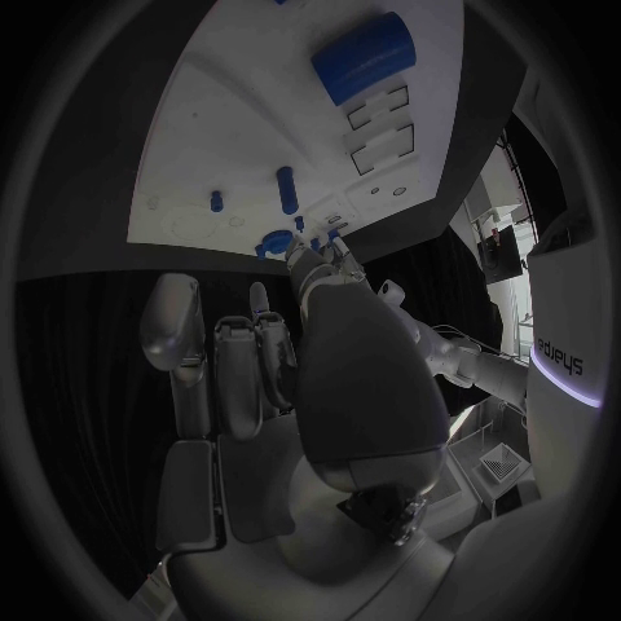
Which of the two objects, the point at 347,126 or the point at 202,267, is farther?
the point at 202,267

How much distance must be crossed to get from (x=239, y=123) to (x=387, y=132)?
0.128 m

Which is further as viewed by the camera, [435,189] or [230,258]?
[230,258]

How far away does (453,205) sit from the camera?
0.312 metres

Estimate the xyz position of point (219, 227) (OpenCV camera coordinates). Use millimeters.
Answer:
(-126, -98, 226)

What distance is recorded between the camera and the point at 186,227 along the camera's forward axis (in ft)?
0.640

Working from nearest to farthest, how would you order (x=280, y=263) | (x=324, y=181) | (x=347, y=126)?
(x=347, y=126) < (x=324, y=181) < (x=280, y=263)

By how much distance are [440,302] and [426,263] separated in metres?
0.277

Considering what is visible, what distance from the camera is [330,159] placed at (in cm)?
16.7

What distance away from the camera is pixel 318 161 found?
0.165 m

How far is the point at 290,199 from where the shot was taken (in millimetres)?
148

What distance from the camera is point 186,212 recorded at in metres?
0.171

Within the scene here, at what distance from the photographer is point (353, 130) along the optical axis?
0.119 meters

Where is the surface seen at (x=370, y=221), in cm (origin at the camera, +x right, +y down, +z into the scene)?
(14.3, -15.5, 34.8)

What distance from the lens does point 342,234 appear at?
39.0 cm

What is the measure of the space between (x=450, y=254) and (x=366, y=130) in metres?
1.555

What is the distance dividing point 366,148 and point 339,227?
19.0cm

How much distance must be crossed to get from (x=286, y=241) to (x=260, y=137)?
0.203 m

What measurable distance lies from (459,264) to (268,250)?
5.255ft

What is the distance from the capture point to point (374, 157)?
0.147 m

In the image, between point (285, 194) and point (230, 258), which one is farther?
point (230, 258)

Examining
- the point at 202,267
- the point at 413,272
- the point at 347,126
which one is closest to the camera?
the point at 347,126

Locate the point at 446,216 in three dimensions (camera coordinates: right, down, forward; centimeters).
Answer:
(41.3, -21.9, 38.1)
